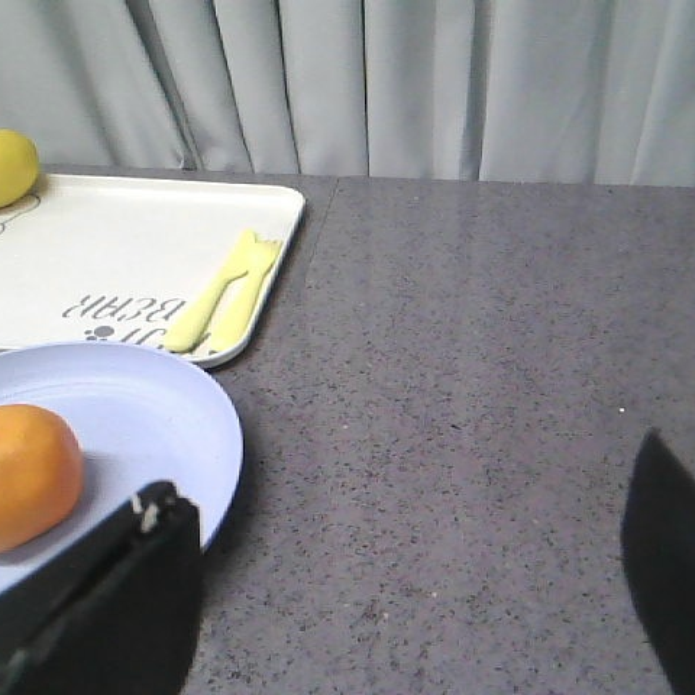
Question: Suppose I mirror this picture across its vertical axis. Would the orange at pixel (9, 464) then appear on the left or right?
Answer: right

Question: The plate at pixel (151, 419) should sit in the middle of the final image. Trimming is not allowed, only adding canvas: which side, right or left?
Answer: left

